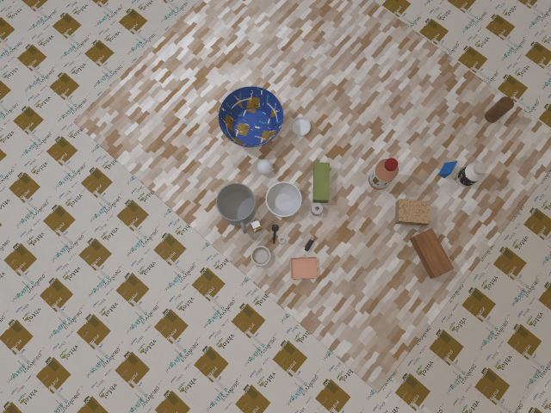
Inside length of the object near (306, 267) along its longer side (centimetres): 6.8
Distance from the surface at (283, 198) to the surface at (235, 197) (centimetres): 13.1
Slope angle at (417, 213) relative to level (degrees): 0
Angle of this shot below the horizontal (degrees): 78
